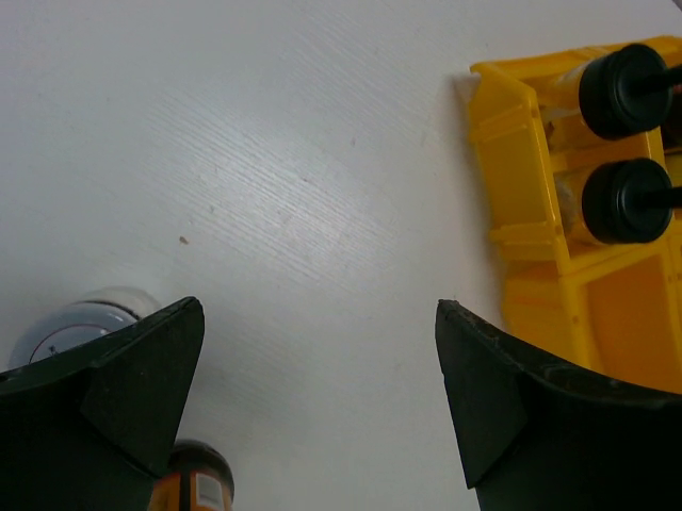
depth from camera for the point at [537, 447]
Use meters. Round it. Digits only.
0.07
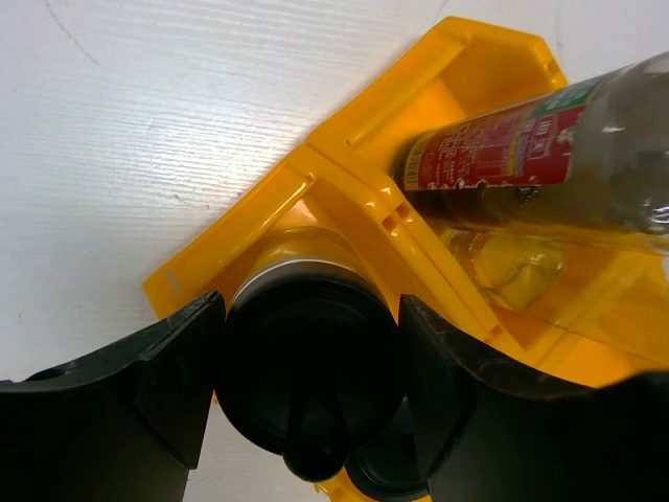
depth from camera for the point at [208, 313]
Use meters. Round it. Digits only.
0.13
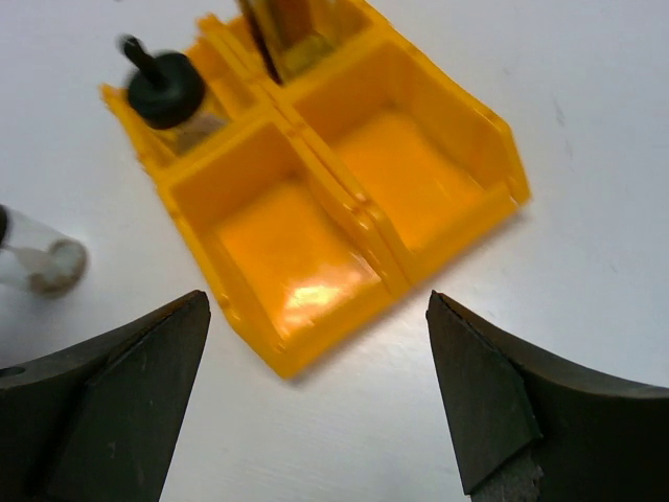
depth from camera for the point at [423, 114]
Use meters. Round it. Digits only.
0.37
